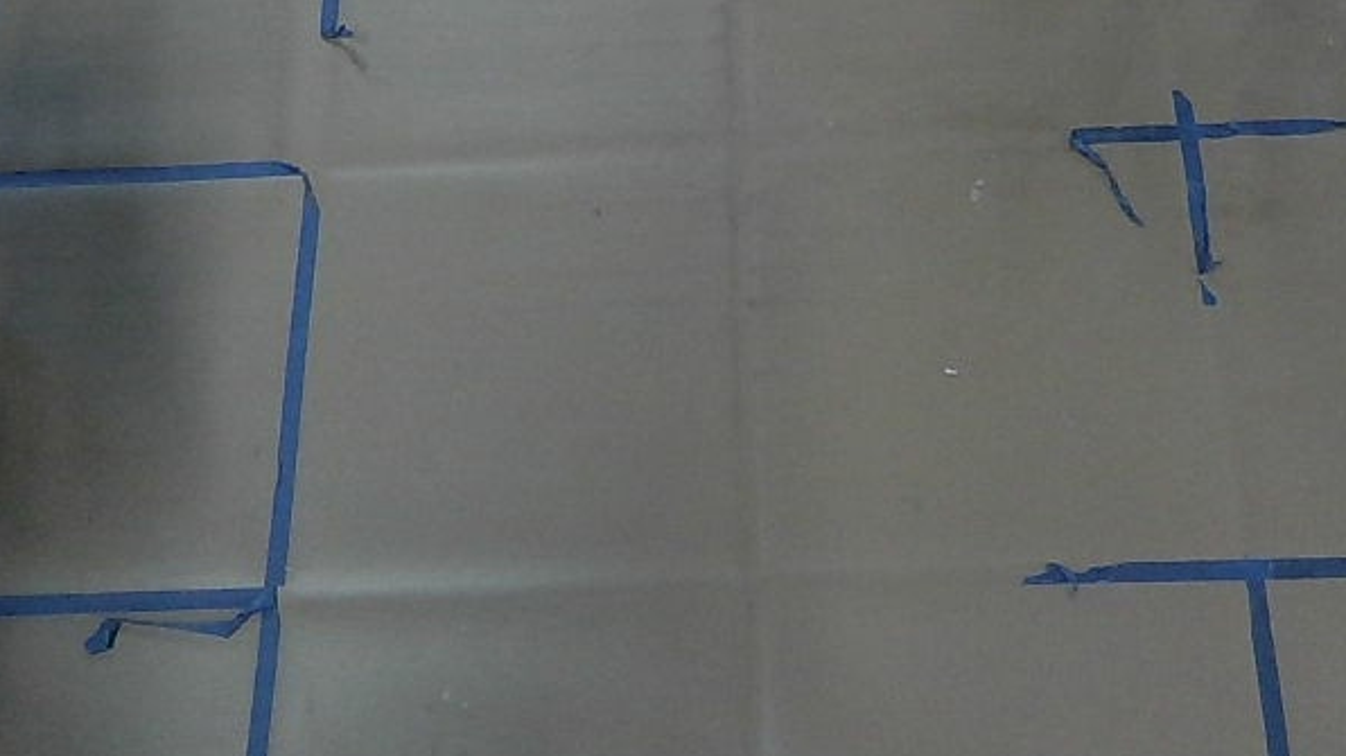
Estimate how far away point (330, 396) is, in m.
0.839
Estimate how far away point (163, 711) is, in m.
0.774
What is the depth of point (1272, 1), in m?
0.905
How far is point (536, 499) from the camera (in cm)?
80.9
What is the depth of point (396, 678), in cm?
77.5
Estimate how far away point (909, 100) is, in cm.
89.3
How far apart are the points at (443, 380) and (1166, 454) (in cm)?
37.7
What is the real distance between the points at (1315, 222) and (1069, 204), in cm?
13.1
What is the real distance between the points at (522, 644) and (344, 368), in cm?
17.6
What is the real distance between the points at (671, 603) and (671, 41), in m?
0.318
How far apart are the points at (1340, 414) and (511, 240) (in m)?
0.445
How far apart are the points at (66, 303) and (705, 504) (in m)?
0.371
